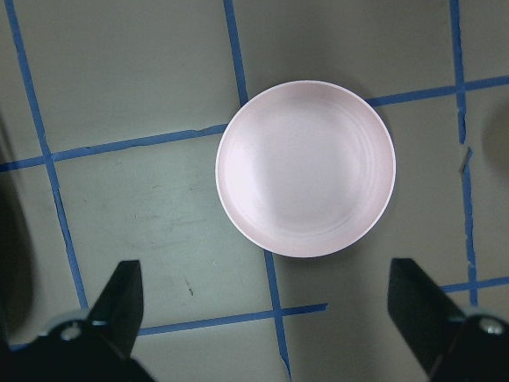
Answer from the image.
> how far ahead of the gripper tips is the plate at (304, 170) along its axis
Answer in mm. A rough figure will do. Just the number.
315
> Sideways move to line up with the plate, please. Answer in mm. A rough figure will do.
right by 61
